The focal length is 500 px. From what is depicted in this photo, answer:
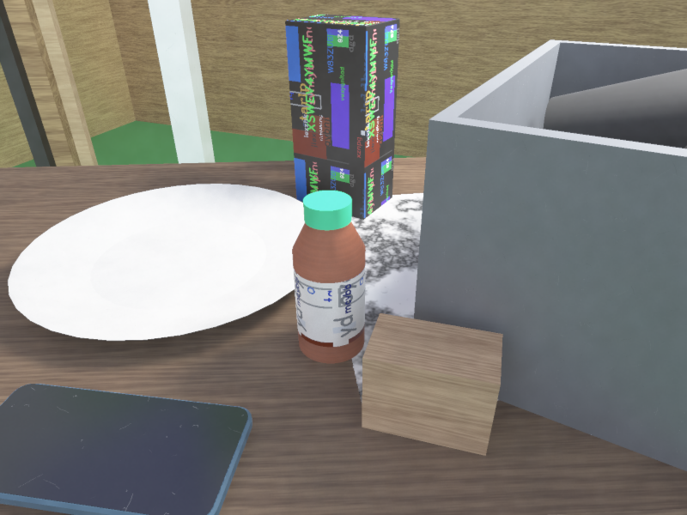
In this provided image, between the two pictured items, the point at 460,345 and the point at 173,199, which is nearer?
the point at 460,345

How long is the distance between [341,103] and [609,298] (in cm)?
31.8

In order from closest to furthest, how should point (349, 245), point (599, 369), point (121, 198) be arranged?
point (599, 369)
point (349, 245)
point (121, 198)

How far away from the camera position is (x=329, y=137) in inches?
20.12

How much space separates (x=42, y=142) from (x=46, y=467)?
246.6 cm

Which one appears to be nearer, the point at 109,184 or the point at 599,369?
the point at 599,369

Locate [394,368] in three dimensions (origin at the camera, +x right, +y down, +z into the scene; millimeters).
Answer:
(27, 60, 271)

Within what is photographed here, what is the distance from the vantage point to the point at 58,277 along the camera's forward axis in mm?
428

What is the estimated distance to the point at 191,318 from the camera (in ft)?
1.23

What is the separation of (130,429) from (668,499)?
0.30m

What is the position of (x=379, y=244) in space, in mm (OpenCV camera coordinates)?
(35, -13, 491)

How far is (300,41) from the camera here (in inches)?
18.87

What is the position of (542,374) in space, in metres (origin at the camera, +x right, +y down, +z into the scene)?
(0.116, 0.068, 0.294)

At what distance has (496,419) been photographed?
30.8 centimetres

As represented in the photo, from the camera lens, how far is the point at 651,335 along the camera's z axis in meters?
0.25

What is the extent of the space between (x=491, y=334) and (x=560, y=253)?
62mm

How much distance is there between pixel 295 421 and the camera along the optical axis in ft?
1.01

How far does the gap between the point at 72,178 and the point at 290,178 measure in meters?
0.28

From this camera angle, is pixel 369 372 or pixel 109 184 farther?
pixel 109 184

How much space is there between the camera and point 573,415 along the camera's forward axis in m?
0.30

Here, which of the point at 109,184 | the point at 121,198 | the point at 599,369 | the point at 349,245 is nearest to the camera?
the point at 599,369

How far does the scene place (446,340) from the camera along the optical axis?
0.28m

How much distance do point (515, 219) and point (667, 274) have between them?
72 millimetres
